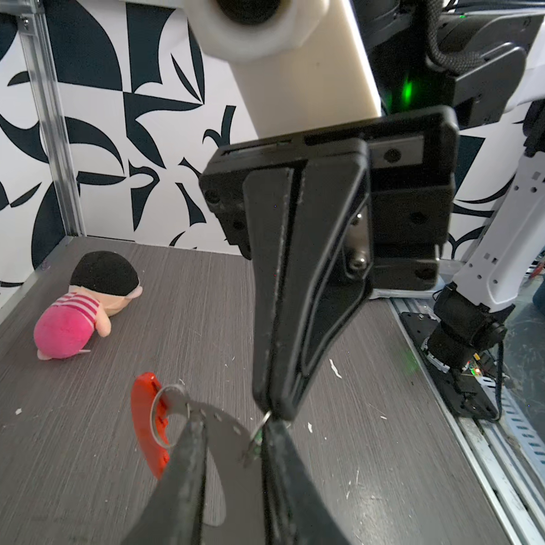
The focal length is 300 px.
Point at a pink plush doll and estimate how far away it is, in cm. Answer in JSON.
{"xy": [104, 282], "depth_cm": 49.8}
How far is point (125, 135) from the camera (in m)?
0.66
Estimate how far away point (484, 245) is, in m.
0.40
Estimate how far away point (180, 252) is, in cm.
71.7
